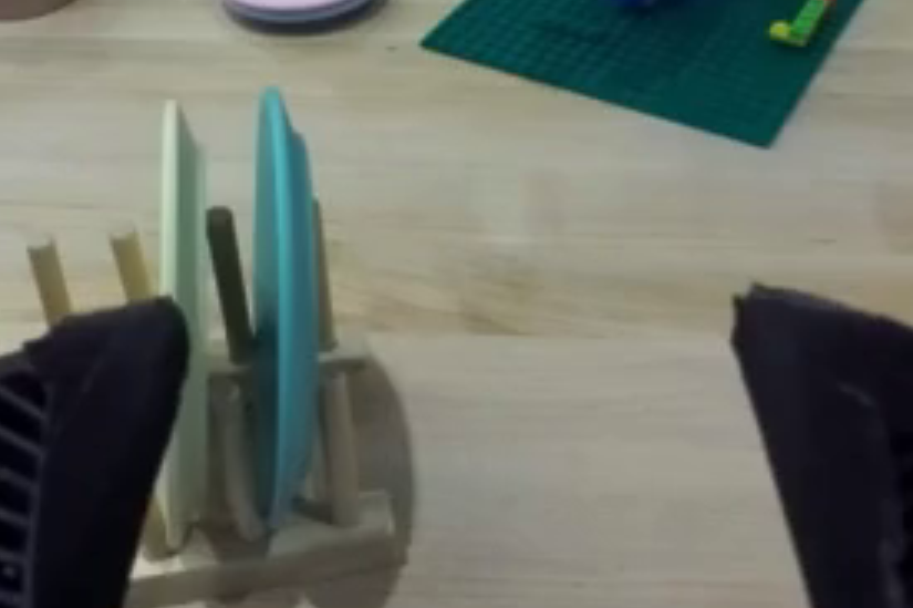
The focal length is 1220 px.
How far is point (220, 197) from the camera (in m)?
0.462
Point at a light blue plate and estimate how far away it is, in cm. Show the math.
Position in the image: (287, 280)
Opposite edges: (285, 111), (285, 513)
Apparent span = 513 - 111 = 402 px
Physical span ~ 9.6 cm
Distance from the camera = focal length * physical span / apparent span = 1220 * 9.6 / 402 = 29.1 cm
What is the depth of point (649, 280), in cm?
42.0
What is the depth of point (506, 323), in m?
0.406
